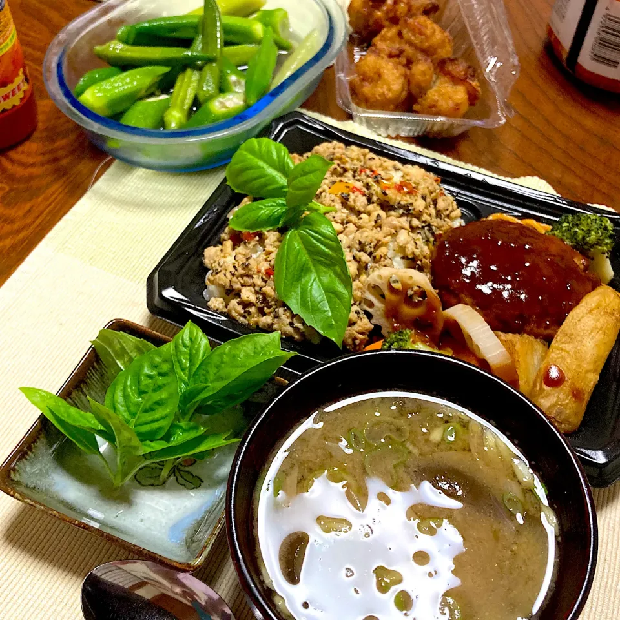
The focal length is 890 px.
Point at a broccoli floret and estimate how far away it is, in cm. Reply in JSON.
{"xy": [586, 233], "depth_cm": 41.5}
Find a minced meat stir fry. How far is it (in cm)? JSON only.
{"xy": [361, 227], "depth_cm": 42.9}
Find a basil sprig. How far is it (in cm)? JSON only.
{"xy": [165, 399], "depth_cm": 33.4}
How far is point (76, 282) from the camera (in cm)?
43.6
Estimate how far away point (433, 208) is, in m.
0.438
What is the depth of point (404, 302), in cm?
39.4
